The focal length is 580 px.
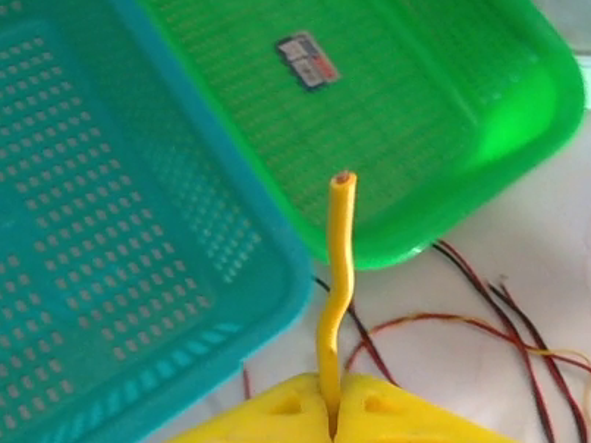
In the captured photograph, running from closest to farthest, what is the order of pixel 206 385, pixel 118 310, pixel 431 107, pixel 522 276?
pixel 206 385 < pixel 118 310 < pixel 522 276 < pixel 431 107

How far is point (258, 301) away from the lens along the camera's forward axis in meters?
0.341

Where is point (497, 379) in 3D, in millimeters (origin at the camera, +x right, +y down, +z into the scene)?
(150, 117, 425)

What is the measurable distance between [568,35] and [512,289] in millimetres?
204

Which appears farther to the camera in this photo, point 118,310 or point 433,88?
point 433,88

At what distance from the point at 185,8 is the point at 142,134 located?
141 mm

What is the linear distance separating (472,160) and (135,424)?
332 millimetres

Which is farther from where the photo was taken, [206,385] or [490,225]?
[490,225]

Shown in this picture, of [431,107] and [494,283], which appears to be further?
[431,107]

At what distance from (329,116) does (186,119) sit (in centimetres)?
15.8

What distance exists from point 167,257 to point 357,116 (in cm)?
19.0

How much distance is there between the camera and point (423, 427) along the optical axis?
0.074 metres

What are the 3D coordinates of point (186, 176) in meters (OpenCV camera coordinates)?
(-0.070, -0.029, 0.378)

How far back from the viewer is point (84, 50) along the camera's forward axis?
16.71 inches

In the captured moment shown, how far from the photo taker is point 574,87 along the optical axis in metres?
0.404

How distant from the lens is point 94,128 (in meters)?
0.435

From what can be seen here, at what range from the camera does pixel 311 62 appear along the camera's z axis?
482 millimetres

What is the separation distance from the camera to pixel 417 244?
34.6cm

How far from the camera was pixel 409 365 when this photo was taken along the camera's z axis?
418 mm

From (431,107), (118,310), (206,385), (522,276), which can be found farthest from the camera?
(431,107)

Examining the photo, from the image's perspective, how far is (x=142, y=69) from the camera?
362 mm

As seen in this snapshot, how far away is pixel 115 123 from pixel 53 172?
56 mm

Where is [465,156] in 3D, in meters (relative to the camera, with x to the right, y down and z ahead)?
(0.144, -0.055, 0.479)
